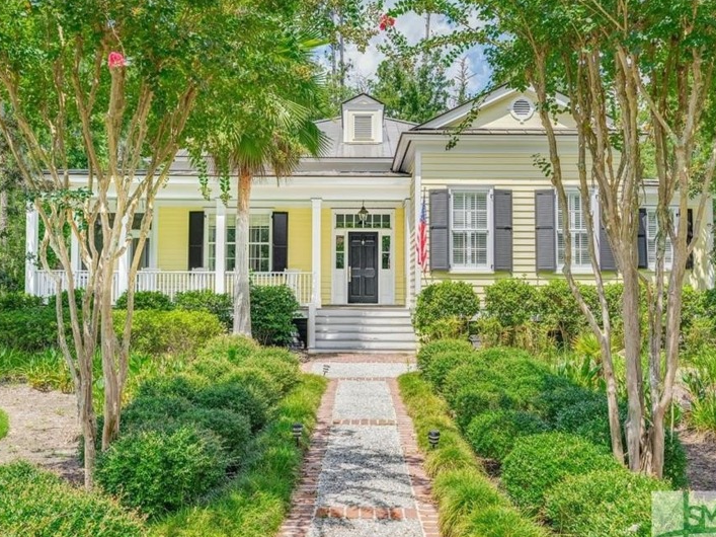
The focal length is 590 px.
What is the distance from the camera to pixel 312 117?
12.0 m

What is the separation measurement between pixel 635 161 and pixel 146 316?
9.11 meters

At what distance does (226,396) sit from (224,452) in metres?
1.05

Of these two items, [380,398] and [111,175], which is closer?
[111,175]

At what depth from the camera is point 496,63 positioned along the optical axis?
16.7 feet

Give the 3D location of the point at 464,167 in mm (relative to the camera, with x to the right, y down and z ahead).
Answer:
(2363, -2239, 13133)

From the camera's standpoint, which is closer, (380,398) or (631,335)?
(631,335)

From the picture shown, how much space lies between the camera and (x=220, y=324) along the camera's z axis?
1194 centimetres

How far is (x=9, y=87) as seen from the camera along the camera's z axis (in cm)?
403

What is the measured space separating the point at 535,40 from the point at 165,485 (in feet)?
13.4

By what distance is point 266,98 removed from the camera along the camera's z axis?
5380 mm

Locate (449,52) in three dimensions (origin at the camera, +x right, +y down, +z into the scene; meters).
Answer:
(0.80, -1.90, 5.19)

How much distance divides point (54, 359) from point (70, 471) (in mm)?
4365

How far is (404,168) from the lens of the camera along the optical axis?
15164mm

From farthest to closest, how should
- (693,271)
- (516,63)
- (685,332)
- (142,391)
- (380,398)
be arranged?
(693,271)
(685,332)
(380,398)
(142,391)
(516,63)

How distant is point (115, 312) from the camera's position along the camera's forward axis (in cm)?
832

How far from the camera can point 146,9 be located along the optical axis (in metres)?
3.75

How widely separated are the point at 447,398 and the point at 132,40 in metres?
5.08

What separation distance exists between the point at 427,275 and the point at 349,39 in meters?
7.59

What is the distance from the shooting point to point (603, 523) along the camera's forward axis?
306 cm

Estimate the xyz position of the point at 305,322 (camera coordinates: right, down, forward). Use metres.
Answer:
(-1.25, 1.29, 14.15)

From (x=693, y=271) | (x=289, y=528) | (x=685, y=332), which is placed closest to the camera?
(x=289, y=528)

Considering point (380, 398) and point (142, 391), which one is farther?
point (380, 398)
